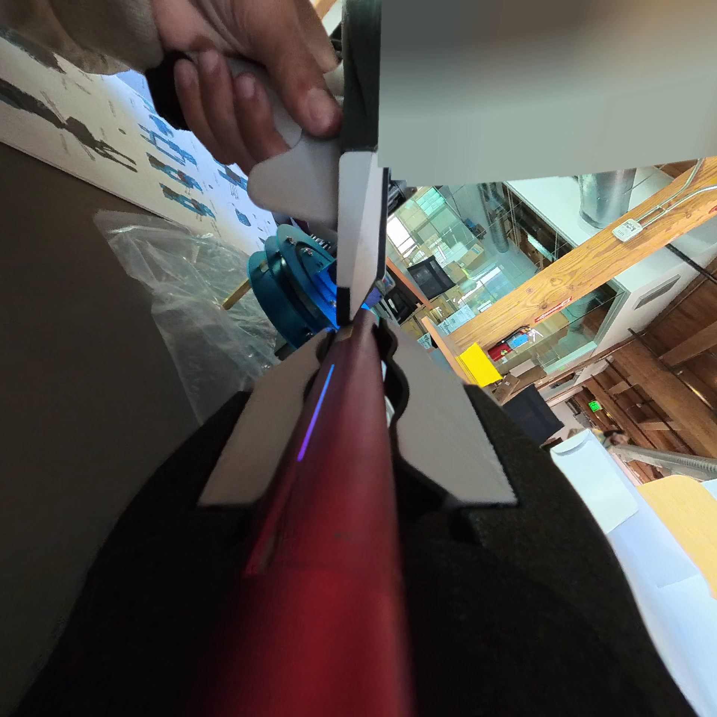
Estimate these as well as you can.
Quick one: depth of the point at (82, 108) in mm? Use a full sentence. The depth of the point at (82, 108) is 232 millimetres.
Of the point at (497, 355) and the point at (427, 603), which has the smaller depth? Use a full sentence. Of the point at (427, 603) and the point at (497, 355), the one nearer the lens is the point at (427, 603).
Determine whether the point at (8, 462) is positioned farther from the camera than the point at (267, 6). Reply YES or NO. NO
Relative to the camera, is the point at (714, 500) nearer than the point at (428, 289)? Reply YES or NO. YES
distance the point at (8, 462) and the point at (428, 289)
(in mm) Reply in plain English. Straight-line distance, the point at (8, 462) to the point at (428, 289): 2782 millimetres.
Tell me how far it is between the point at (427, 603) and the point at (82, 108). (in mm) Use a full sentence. As the crow flies, the point at (427, 603) to the point at (82, 108) is 370 millimetres.
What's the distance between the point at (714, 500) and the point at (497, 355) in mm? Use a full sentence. The straight-line distance between the point at (714, 500) and the point at (497, 355) is 1778 millimetres.
